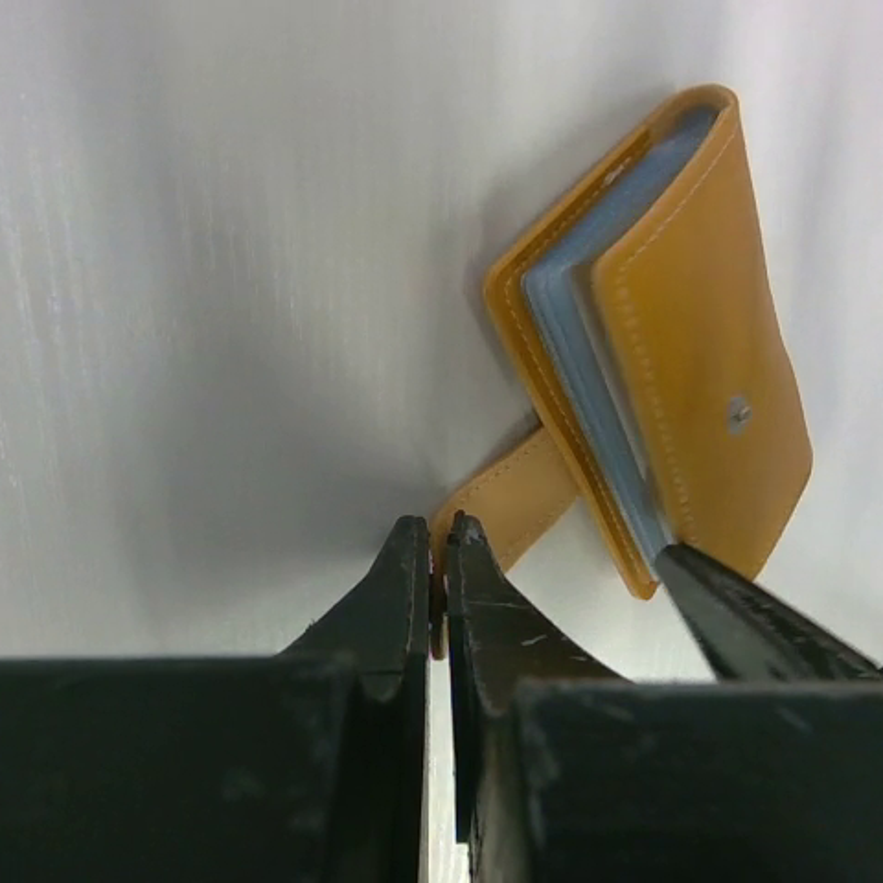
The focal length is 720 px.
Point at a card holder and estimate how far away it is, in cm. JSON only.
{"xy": [631, 308], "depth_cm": 12.6}
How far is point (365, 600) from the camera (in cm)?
9.7
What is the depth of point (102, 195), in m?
0.103
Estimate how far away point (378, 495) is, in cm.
14.5
